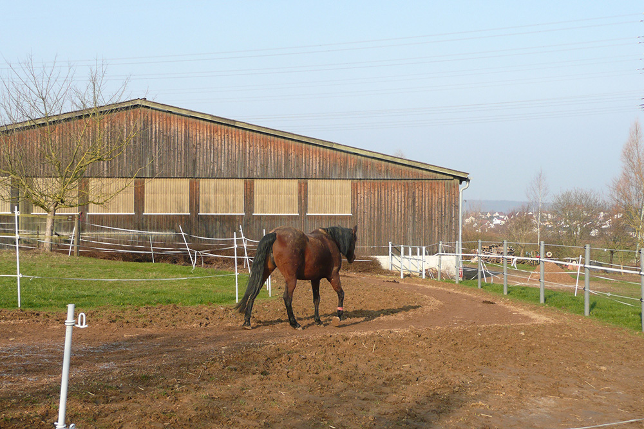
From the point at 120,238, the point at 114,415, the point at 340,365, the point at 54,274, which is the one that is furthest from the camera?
the point at 120,238

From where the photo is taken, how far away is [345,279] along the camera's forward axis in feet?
58.4

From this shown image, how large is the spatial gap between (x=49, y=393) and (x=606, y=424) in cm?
504

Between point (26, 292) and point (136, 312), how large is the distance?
10.2 feet

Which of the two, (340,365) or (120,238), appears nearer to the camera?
(340,365)

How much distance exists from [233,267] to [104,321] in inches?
433

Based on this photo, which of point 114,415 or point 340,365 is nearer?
point 114,415

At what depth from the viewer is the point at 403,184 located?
23.8 meters

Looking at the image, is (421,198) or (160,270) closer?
(160,270)

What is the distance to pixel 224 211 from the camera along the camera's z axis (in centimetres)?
2344

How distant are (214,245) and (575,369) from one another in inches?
670

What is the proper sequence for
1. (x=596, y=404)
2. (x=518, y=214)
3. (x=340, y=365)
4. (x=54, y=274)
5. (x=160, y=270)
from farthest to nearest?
(x=518, y=214) → (x=160, y=270) → (x=54, y=274) → (x=340, y=365) → (x=596, y=404)

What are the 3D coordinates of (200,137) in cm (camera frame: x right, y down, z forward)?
(-510, -324, 2355)

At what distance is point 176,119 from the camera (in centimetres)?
2350

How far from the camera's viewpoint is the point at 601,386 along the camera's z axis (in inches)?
246

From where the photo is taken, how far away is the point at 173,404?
4.94m

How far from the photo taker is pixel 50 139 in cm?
2083

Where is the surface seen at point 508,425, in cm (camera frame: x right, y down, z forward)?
(162, 184, 488)

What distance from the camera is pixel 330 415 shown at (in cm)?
493

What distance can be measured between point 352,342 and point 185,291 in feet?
21.5

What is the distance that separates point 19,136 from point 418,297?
17.4 m

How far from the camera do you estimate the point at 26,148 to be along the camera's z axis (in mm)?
22156

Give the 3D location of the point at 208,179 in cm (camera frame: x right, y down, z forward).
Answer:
(-474, -146, 2350)
